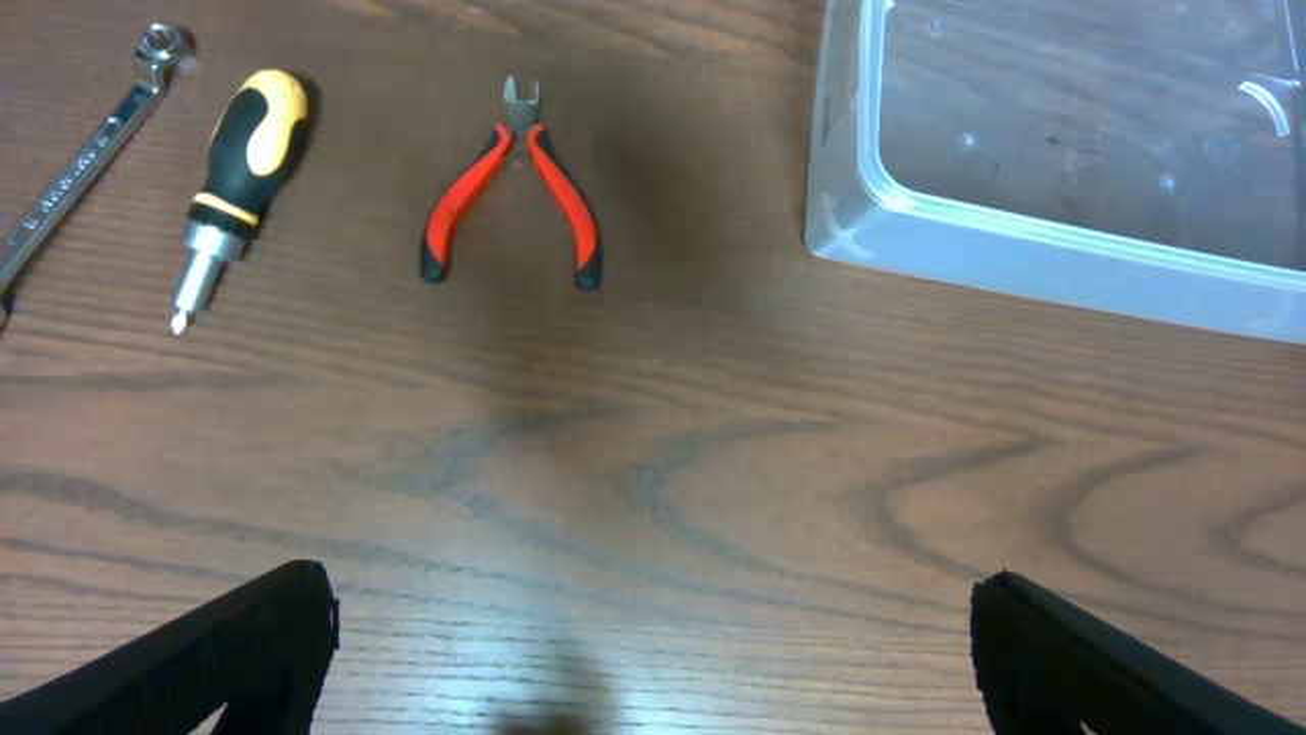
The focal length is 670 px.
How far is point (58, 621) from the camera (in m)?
0.26
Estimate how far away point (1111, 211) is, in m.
0.35
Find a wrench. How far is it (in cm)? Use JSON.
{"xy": [166, 47], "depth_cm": 29.5}
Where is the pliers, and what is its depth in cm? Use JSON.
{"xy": [456, 203], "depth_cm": 30.3}
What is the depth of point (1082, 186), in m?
0.35
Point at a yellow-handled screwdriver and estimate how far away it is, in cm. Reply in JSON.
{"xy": [260, 133], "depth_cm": 27.6}
